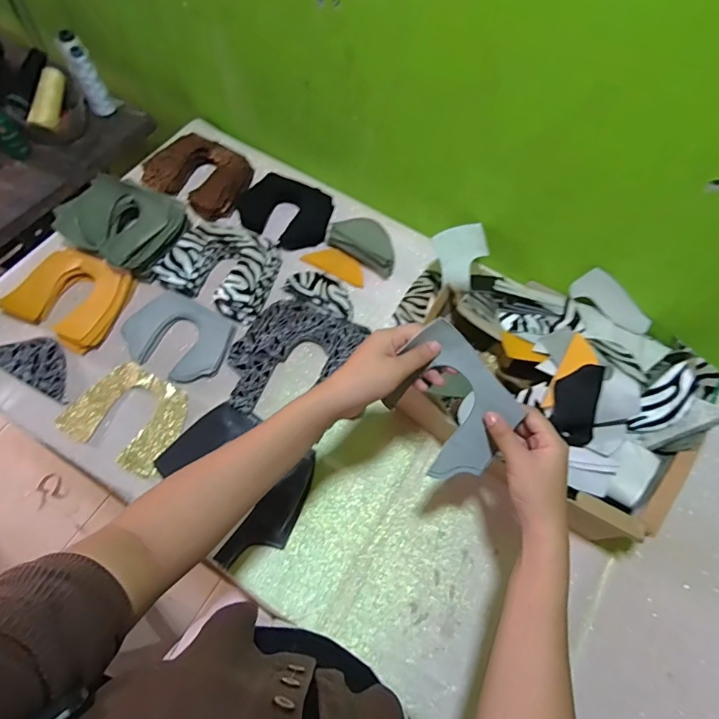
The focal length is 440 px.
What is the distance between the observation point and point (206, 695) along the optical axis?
0.235m

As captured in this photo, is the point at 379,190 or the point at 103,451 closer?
the point at 103,451

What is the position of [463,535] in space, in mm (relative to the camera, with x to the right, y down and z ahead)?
(132, 224, 565)

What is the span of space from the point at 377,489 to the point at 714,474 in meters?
0.462

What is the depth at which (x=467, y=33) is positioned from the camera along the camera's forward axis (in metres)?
0.511

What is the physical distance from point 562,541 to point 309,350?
1.406ft

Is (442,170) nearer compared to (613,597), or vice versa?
(613,597)

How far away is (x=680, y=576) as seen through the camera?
1.785 feet

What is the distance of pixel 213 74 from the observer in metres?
0.753

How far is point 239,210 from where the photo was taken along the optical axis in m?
0.774

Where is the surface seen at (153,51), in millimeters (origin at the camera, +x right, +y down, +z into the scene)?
(-376, -561, 809)

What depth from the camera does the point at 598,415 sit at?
525 mm

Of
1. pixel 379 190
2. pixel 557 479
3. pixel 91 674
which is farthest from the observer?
pixel 379 190

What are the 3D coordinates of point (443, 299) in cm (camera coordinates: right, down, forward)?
(11.3, -8.1, 60.1)

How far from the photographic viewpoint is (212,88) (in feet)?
2.565

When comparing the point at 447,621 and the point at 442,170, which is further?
the point at 442,170

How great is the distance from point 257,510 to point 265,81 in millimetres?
643

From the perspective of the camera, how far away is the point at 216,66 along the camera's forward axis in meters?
0.732

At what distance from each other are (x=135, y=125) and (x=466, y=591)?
95.6 centimetres

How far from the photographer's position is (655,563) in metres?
0.552

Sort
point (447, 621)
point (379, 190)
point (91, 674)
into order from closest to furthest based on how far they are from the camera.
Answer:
point (91, 674)
point (447, 621)
point (379, 190)

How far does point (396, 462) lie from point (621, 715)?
0.369 m

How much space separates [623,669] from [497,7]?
0.753 meters
